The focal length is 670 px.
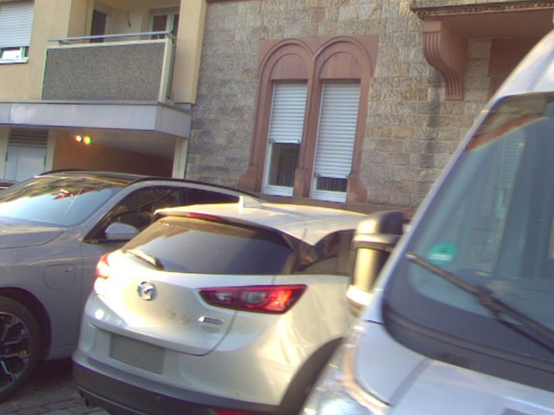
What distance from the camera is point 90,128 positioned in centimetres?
1264

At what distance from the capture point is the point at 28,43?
15.7m

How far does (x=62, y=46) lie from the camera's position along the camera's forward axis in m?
14.3

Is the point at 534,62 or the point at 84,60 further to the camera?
the point at 84,60

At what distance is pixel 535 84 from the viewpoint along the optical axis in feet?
6.87

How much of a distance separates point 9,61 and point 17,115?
8.82 feet

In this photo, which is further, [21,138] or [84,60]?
[21,138]

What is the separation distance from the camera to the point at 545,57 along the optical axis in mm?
2250

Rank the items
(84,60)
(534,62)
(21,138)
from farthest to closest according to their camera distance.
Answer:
1. (21,138)
2. (84,60)
3. (534,62)

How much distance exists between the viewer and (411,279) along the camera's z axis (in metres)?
1.67

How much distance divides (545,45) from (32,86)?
1415cm

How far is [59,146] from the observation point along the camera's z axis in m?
14.7

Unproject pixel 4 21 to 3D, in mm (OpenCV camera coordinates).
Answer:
(-6090, -4056, 16345)

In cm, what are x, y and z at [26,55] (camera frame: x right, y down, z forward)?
(-547, -324, 1588)

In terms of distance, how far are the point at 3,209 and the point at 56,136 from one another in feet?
28.9

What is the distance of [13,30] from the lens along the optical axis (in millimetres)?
16041

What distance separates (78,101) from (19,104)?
250 centimetres

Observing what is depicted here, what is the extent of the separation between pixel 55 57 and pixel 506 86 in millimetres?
13185

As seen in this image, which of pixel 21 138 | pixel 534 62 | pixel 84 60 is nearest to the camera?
pixel 534 62

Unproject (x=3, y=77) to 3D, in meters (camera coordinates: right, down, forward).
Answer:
(-5.94, -2.74, 15.81)

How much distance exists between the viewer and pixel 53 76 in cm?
1402

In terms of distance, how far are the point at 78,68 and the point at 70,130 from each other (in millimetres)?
1245
